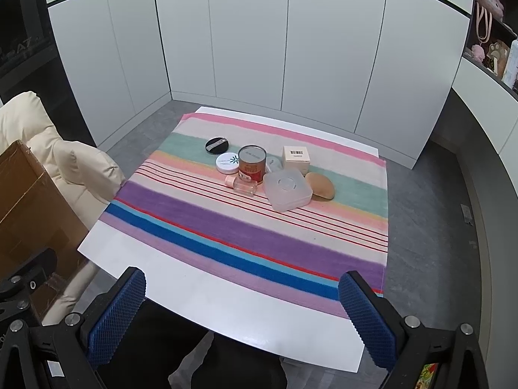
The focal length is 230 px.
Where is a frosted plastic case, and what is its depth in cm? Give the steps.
Location: (287, 189)
Endpoints: (265, 195), (307, 183)
Size in pixels = √((307 − 265)² + (195 − 183)²) = 44 px
True size ≈ 8.6 cm
Distance from the camera = focal length × true size ÷ size in pixels = 230 × 8.6 ÷ 44 = 45.0 cm
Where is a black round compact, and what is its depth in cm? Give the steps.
Location: (216, 144)
Endpoints: (204, 147), (228, 144)
Size in pixels = √((228 − 204)² + (147 − 144)²) = 24 px
True size ≈ 5.7 cm
Distance from the camera = focal length × true size ÷ size in pixels = 230 × 5.7 ÷ 24 = 54.6 cm
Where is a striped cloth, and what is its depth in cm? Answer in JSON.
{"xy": [239, 230], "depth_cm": 40.6}
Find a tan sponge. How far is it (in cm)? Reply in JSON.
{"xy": [320, 186], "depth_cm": 43.9}
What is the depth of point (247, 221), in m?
0.417
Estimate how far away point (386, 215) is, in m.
0.416
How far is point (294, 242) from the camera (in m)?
0.389
